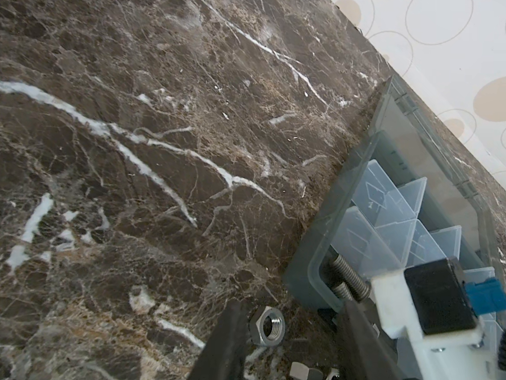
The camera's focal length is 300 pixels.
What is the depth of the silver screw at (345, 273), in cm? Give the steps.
Actual size ≈ 4.6 cm
Edge pixels: (332, 260), (368, 296)
Apparent size = √((368 − 332)² + (296 − 260)²) = 51 px
Depth = focal length × actual size / apparent size = 300 × 4.6 / 51 = 27.1 cm
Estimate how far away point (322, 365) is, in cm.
24.7
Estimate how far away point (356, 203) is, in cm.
33.5
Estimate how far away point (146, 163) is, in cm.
21.9
